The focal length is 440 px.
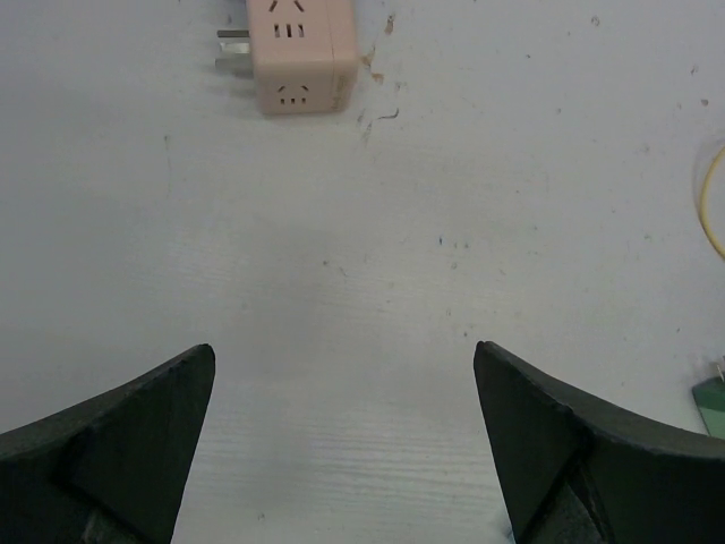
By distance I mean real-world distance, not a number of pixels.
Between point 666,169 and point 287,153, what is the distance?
28.1 centimetres

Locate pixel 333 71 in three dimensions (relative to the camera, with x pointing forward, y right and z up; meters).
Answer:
(0.240, -0.020, 0.111)

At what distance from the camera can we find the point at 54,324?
248mm

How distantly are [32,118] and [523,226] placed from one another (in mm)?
315

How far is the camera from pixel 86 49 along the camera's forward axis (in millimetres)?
268

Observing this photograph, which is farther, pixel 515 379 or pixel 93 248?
pixel 93 248

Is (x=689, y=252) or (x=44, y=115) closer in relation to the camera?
(x=44, y=115)

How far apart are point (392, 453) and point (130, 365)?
0.16m

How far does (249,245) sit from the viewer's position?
10.68 inches

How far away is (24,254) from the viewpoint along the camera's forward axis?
25.0 cm

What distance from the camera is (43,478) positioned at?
70 mm

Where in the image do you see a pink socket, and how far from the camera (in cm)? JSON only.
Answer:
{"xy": [297, 51], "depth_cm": 23.1}

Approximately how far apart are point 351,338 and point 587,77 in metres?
0.26

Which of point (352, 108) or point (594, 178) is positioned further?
point (594, 178)

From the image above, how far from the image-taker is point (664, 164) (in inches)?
12.98

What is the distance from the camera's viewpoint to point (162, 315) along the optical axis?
258 mm

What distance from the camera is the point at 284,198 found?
278mm

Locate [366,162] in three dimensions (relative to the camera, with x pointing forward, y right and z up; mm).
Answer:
(290, -2, 74)
